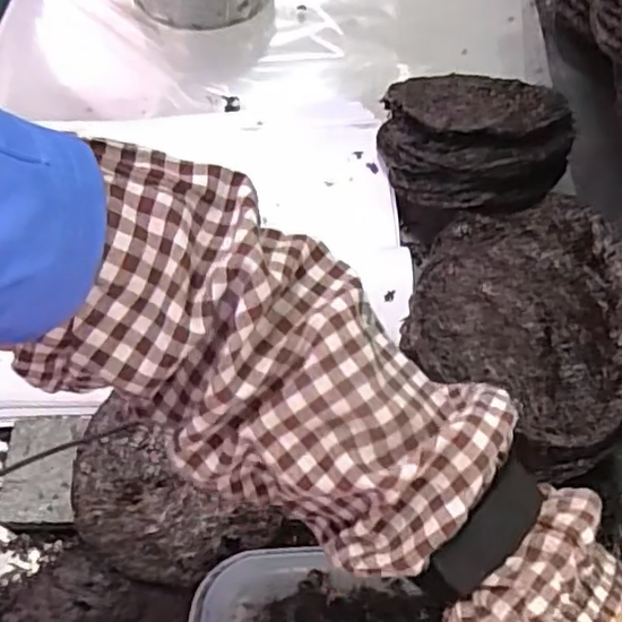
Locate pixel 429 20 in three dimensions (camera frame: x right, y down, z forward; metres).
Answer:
(0.168, -0.411, 0.996)

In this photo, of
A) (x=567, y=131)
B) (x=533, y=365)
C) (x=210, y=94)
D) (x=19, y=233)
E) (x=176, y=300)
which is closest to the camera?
(x=19, y=233)

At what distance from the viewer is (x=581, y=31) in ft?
3.154

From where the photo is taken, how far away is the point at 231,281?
0.902ft

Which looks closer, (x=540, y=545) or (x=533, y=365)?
(x=540, y=545)

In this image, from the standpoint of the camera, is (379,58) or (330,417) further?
(379,58)

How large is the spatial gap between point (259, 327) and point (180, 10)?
2.589 ft

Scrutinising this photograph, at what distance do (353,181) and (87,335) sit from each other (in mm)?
610

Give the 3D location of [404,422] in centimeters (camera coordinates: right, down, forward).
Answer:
(3.8, 4.5, 28.1)

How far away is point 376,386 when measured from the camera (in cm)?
28.1

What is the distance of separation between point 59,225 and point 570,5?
91.9 centimetres

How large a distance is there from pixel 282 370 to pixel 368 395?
1.42 inches

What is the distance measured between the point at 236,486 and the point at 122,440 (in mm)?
358

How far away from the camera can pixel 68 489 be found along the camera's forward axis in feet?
2.107

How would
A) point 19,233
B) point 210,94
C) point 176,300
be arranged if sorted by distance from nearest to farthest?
point 19,233 < point 176,300 < point 210,94

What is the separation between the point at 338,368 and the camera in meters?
0.277

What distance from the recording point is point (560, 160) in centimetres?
72.0

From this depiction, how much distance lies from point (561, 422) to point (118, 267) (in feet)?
1.226

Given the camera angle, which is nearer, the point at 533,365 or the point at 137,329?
the point at 137,329

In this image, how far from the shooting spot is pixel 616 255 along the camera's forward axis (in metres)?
0.718

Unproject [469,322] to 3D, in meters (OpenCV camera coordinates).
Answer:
(0.129, 0.010, 0.565)

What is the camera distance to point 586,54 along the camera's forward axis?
970mm

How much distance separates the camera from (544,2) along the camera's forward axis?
99.8cm
